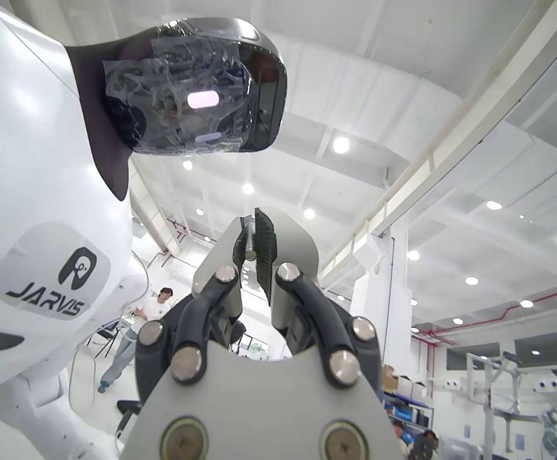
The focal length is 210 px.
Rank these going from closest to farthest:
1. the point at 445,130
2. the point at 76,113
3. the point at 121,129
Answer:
the point at 76,113 < the point at 121,129 < the point at 445,130

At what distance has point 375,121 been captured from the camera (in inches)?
136.92

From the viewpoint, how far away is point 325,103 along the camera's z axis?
3533 mm

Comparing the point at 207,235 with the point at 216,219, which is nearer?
the point at 216,219

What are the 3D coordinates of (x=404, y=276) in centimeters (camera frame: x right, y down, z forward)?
(286.1, 116.7, 438.0)

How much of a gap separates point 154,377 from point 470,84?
4516mm

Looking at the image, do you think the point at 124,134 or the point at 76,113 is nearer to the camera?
the point at 76,113

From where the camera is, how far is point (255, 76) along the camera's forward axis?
252mm

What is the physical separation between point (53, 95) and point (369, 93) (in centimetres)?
400.5

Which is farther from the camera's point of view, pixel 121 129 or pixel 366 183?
pixel 366 183

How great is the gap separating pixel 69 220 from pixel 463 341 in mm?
9340

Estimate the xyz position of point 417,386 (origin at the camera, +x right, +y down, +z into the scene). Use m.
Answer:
(2.935, 3.249, 3.888)

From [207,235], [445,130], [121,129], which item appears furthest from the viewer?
[207,235]

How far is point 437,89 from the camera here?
286.1 centimetres

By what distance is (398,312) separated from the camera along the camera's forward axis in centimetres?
441.0

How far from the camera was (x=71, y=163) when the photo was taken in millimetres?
158

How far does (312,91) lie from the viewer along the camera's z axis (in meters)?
3.447

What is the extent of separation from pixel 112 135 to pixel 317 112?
4.042 meters

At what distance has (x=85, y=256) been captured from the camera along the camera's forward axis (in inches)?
6.61

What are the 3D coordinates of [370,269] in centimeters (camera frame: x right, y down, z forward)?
(217.8, 104.2, 453.3)

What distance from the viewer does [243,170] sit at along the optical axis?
15.593 ft

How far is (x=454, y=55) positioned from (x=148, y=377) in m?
4.353

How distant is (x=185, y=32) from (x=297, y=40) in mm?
3775
